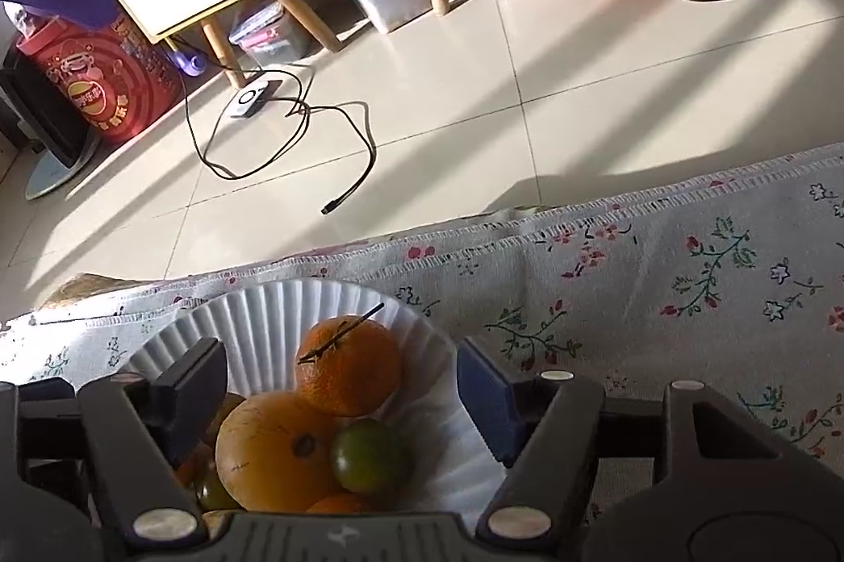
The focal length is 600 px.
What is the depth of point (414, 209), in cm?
77.2
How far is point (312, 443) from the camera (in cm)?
19.8
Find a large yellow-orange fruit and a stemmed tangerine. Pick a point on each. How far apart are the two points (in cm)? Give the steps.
Large yellow-orange fruit: pixel (277, 457), depth: about 19.3 cm
Stemmed tangerine: pixel (349, 363), depth: about 19.7 cm
Offset in the image plane: about 4.1 cm
Depth offset = 19.7 - 19.3 = 0.4 cm
Distance = sqrt(offset in the image plane^2 + depth offset^2) = sqrt(4.1^2 + 0.4^2) = 4.1 cm
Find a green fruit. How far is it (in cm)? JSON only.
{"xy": [371, 457], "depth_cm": 18.6}
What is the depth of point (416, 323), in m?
0.21
